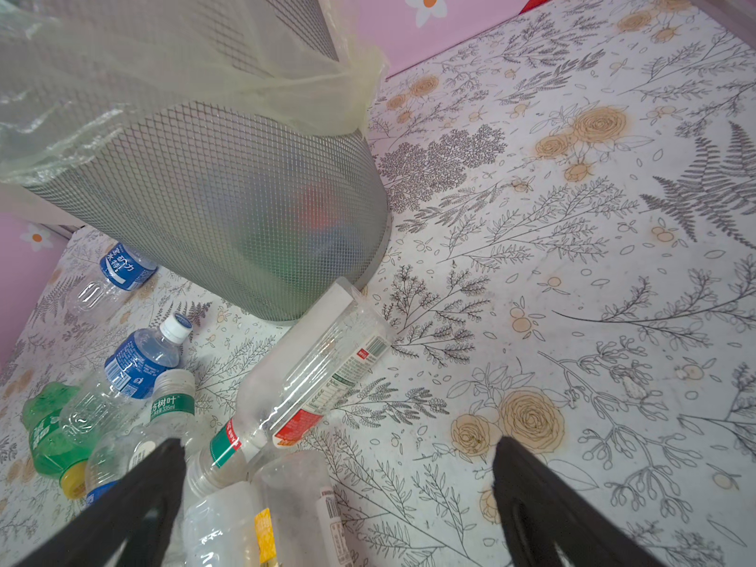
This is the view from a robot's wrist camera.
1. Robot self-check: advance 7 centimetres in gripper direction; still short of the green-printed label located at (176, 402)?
yep
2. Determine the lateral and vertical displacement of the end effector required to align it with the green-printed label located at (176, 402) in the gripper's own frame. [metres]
left: 0.163 metres; down: 0.165 metres
